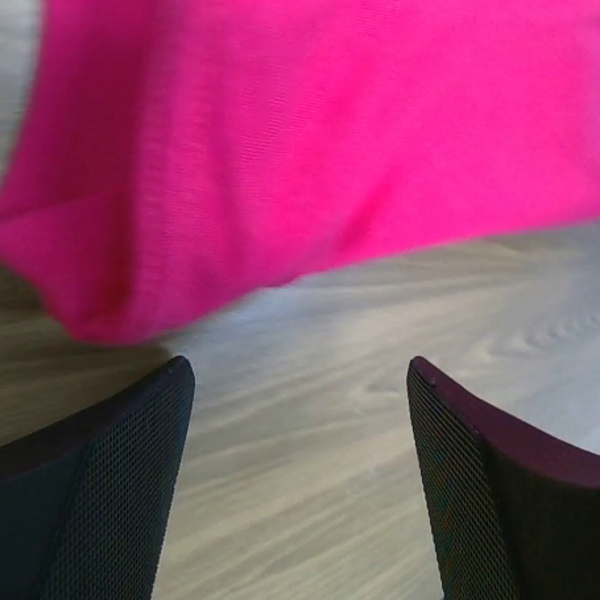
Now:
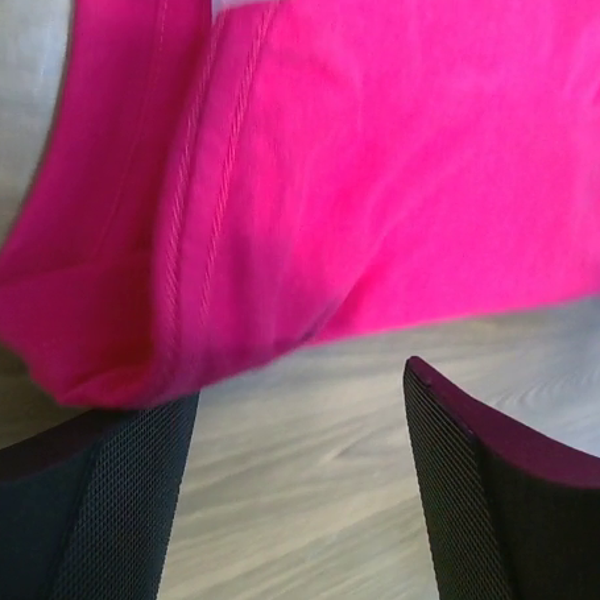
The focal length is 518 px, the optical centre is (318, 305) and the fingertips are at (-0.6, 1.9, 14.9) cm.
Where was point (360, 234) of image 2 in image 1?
[360, 150]
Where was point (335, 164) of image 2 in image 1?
[329, 72]
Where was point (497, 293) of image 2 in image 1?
[513, 211]
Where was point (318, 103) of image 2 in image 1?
[302, 4]
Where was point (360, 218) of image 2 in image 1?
[361, 130]
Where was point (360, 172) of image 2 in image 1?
[356, 81]
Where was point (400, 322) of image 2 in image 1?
[413, 244]
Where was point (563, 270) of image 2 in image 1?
[583, 185]
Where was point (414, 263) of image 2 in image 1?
[421, 181]
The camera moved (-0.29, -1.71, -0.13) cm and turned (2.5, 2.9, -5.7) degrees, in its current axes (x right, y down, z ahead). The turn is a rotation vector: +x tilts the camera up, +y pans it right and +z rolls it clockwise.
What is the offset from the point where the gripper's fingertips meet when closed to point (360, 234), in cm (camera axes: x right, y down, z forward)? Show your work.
Match in image 1: (360, 150)
Lens distortion: small
With the camera's turn undone = (360, 150) rotated by (-2.5, -2.9, 5.7) degrees = (347, 178)
Shift in y = 178 - 234 = -56 px
Pixels from centre = 178 - 305 = -127 px
Depth = (focal length * move down - pixels from centre * move ahead) / shift = (518 * (-1.71) - (-127) * (-0.13)) / (-56) = (-885.78 - 16.51) / (-56) = -902.29 / (-56) = 16.1 cm
Right of the camera = (x - centre x) * depth / focal length = (360 - 318) * 16.1 / 518 = 1.3 cm
Down from the camera = (y - centre y) * depth / focal length = (234 - 305) * 16.1 / 518 = -2.2 cm
From the fingertips = (right, down, depth) - fingertips = (1.3, -2.2, 16.1) - (-0.6, 1.9, 14.9) = (1.9, -4.1, 1.2) cm
Between the fingers? no
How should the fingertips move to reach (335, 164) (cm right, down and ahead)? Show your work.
Match in image 1: (329, 72)
Lens distortion: small
With the camera's turn undone = (329, 72) rotated by (-2.5, -2.9, 5.7) degrees = (324, 100)
Shift in y = 100 - 164 = -64 px
Pixels from centre = 100 - 305 = -205 px
Depth = (focal length * move down - pixels from centre * move ahead) / shift = (518 * (-1.71) - (-205) * (-0.13)) / (-64) = (-885.78 - 26.65) / (-64) = -912.43 / (-64) = 14.3 cm
Right of the camera = (x - centre x) * depth / focal length = (335 - 318) * 14.3 / 518 = 0.5 cm
Down from the camera = (y - centre y) * depth / focal length = (164 - 305) * 14.3 / 518 = -3.9 cm
From the fingertips = (right, down, depth) - fingertips = (0.5, -3.9, 14.3) - (-0.6, 1.9, 14.9) = (1.1, -5.8, -0.6) cm
Between the fingers? no
